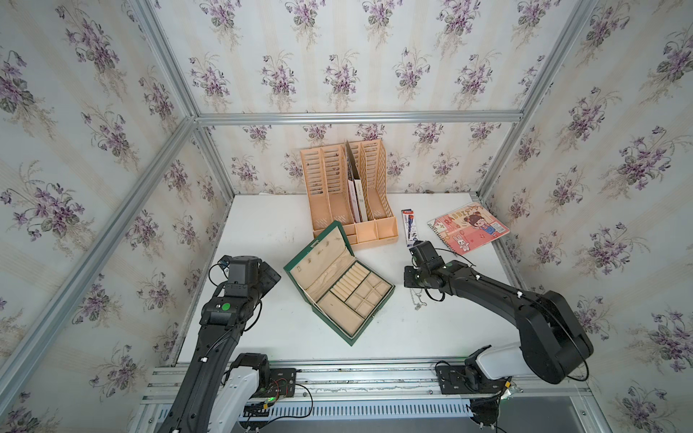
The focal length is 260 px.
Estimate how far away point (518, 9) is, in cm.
75.6
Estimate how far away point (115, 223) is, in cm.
62.2
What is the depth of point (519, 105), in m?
0.958
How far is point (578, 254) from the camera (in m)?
0.789
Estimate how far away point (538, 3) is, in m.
0.745
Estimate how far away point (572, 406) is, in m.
0.721
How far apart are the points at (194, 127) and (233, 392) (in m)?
0.841
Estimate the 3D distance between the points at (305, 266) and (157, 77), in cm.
71.9
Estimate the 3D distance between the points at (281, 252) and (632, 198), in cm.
104.9
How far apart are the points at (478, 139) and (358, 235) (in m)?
0.627
